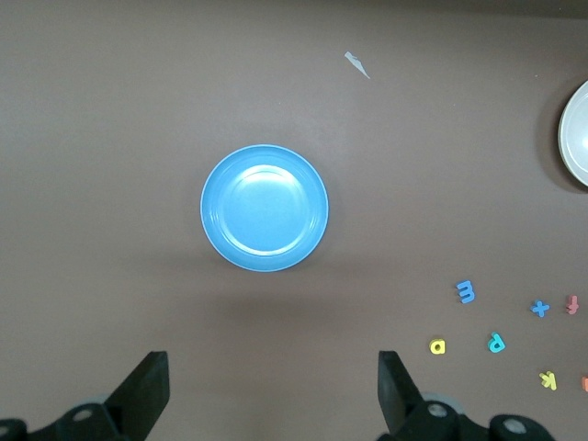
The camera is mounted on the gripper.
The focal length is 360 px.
Input: depth from camera for pixel (555, 323)
In centimeters, please.
Output: 62.2 centimeters
Input: Guess how far pixel (455, 55) is from the lens. In centimeters, please.
Output: 56.1 centimeters
Input: Which one is farther, camera-wise: pixel (289, 325) or pixel (388, 395)?
Output: pixel (289, 325)
Input: How far apart are pixel (537, 163) and pixel (212, 80) in real space, point to point, in centimeters?
Output: 54.5 centimeters
Input: Find the depth of pixel (537, 163). In centimeters, please.
Output: 58.7 centimeters
Input: distance from camera to pixel (212, 80), in centimeters?
Output: 54.8 centimeters
Input: how far away is pixel (35, 178) from the camera in this shot
In centimeters, please.
Output: 55.2 centimeters
Input: I'd like to know the distance between pixel (455, 55) and pixel (35, 178). In centimeters, please.
Output: 69.0 centimeters
